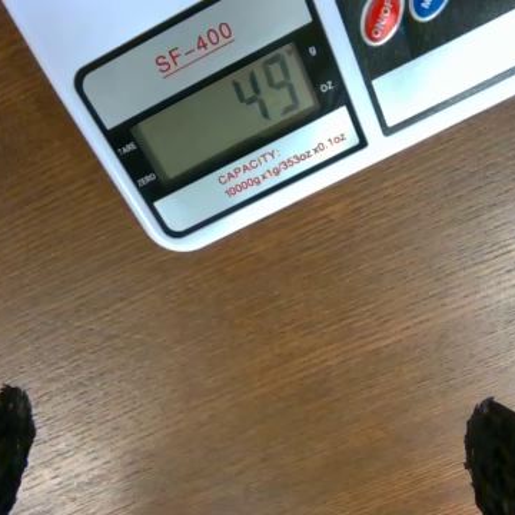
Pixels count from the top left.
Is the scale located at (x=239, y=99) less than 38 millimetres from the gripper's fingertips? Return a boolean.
False
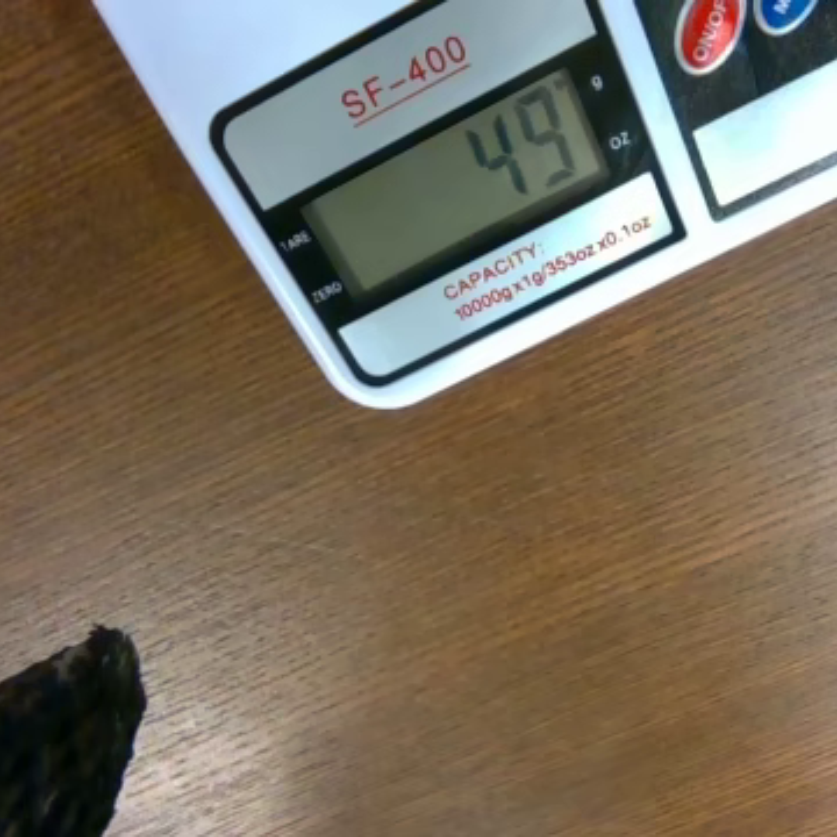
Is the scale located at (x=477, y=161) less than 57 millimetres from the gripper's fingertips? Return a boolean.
False
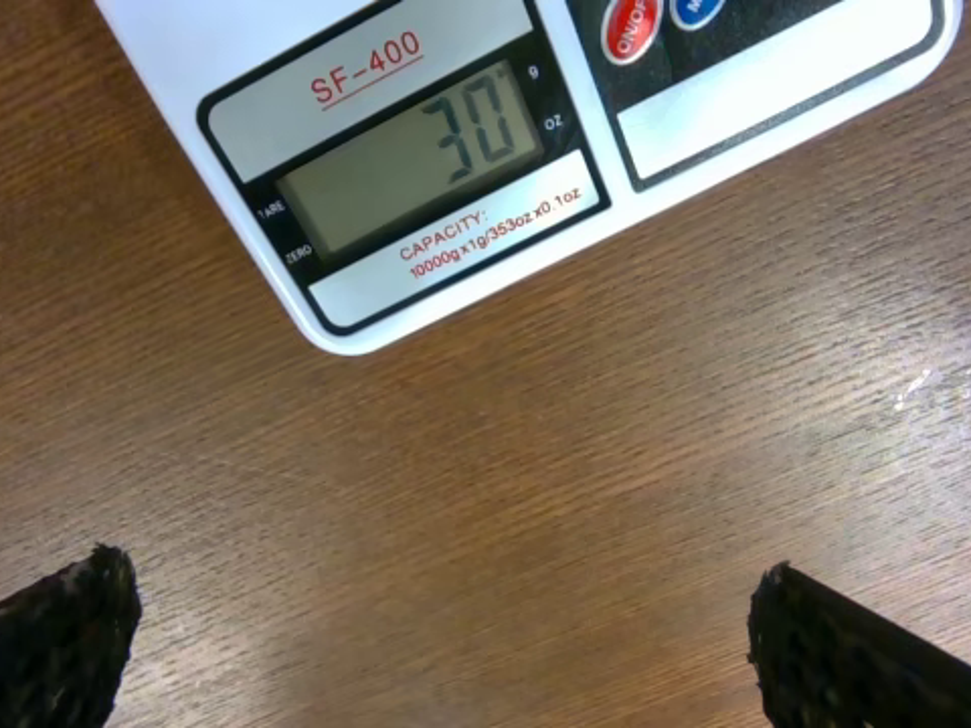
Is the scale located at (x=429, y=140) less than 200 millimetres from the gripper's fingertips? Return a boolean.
True
